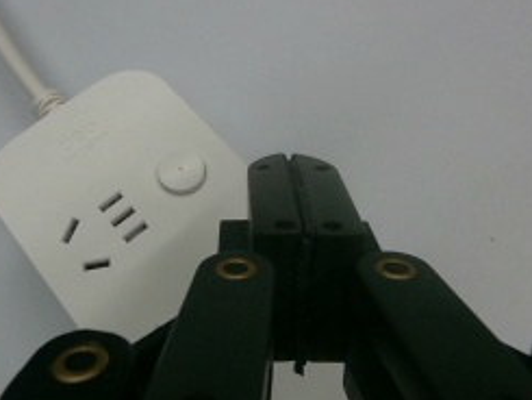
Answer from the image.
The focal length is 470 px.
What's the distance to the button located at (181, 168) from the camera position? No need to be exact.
Roughly 6in from the viewpoint.
